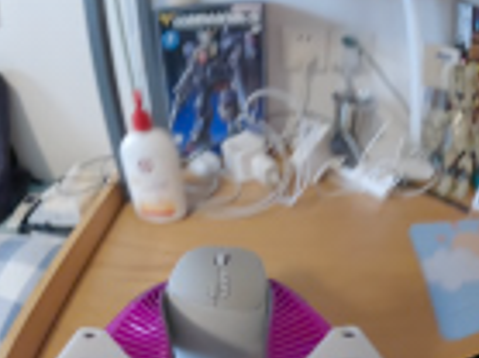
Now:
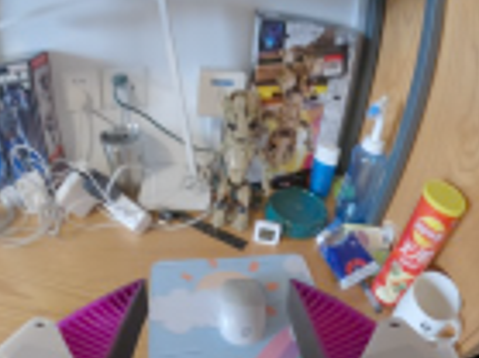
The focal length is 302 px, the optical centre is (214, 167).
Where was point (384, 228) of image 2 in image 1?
out of view
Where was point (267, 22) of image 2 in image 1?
[475, 8]
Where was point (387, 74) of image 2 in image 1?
out of view
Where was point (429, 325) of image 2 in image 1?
out of view
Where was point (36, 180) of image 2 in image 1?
[251, 141]
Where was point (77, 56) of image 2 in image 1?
[302, 11]
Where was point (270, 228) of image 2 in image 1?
out of view
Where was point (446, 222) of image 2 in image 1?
out of view
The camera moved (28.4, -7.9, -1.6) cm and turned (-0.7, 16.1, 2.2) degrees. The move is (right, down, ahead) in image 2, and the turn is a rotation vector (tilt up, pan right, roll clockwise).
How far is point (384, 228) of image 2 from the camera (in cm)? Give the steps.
Match in image 1: out of view, so can't triangulate
Depth by eye ≈ 51.3 cm
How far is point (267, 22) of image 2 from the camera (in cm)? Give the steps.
Match in image 1: (475, 8)
Lens distortion: too large to triangulate
Depth by eye ≈ 45.9 cm
